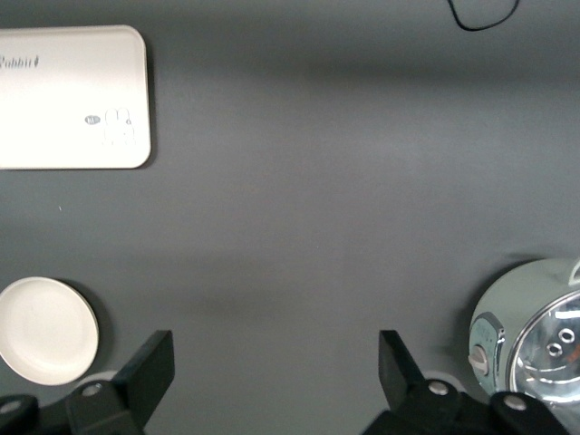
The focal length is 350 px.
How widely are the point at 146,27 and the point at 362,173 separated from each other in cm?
41.9

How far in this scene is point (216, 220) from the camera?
0.588 metres

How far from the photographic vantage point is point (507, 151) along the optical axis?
1.743 ft

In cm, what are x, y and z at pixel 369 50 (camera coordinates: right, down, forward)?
(11.7, -25.7, 53.2)

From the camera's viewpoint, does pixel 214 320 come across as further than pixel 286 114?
Yes

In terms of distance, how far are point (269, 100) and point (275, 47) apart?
0.080m

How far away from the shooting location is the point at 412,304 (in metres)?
0.576

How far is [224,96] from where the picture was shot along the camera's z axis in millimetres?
561

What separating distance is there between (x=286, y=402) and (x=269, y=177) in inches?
15.69

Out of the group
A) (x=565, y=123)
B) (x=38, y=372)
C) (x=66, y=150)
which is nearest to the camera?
(x=565, y=123)

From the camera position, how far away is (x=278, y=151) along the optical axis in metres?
0.564

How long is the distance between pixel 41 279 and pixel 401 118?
668 mm

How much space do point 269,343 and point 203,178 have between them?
0.993ft

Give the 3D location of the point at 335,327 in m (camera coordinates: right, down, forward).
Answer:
(0.073, 0.184, 0.593)

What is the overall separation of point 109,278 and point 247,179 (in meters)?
0.310

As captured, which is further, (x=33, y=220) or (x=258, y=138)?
(x=33, y=220)

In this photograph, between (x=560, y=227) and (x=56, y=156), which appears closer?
(x=560, y=227)

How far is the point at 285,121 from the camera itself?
0.557m

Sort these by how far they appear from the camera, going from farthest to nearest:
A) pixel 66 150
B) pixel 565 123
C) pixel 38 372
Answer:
pixel 38 372, pixel 66 150, pixel 565 123

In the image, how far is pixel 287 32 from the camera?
53.9 centimetres

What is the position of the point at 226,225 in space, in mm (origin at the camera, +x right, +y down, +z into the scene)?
(-111, 11, 588)

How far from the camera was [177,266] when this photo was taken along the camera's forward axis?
0.606m

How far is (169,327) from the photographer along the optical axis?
622 mm
